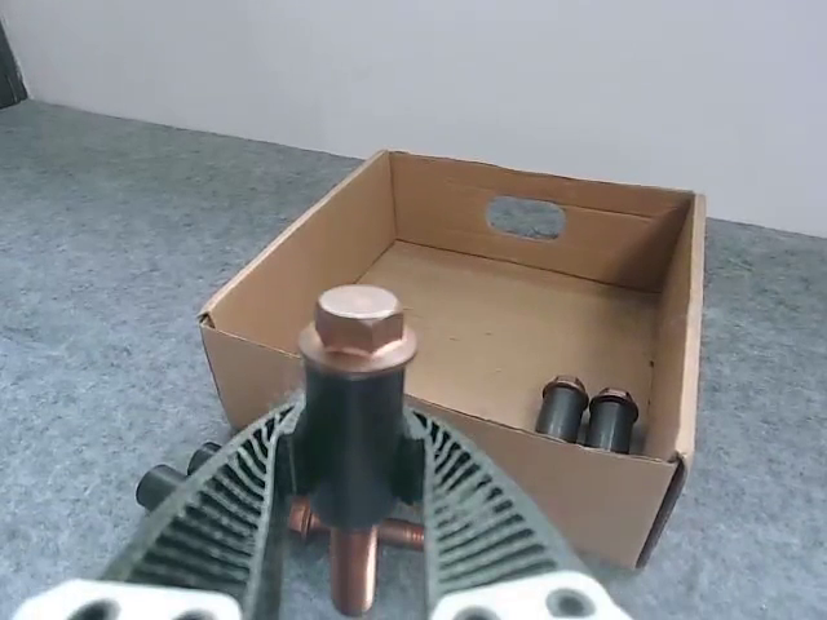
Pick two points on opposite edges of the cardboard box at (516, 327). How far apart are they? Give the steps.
Actual span ≈ 18.3 cm
Edges: (274, 241), (696, 392)
Span in pixels = √((696 - 274)² + (392 - 241)²) = 448 px
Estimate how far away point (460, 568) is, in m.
0.08
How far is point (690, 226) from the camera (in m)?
0.29
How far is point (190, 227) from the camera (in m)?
0.42
